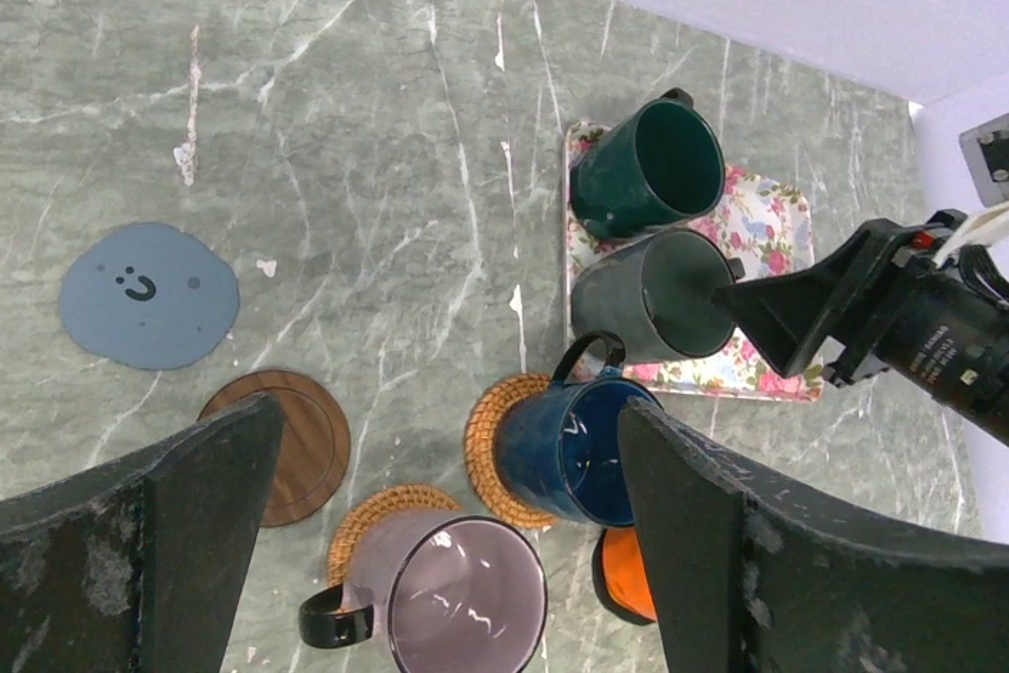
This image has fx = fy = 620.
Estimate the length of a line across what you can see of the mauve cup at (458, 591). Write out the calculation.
True span ~ 12.1 cm
Opposite edges: (325, 591), (546, 591)
Span in pixels = 546 - 325 = 221 px
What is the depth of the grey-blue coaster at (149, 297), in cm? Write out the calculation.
True span ~ 8.2 cm
Opposite edges: (126, 364), (174, 228)
Span in pixels = sqrt((174 - 126)**2 + (364 - 228)**2) = 144 px
Distance = focal length * true span / span in pixels = 620 * 8.2 / 144 = 35.3 cm
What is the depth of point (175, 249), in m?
0.356
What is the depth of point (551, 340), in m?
0.467
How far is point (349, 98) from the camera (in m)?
0.423
